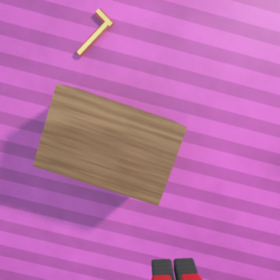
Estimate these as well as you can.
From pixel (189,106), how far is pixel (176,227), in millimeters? 98
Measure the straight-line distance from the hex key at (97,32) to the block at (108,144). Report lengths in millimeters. 88
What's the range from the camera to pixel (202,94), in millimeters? 205
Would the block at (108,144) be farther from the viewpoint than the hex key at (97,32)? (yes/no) No.
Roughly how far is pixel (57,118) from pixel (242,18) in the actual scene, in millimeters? 151
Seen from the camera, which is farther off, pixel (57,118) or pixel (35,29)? pixel (35,29)
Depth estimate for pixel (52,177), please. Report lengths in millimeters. 210
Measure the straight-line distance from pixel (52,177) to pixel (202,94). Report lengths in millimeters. 133
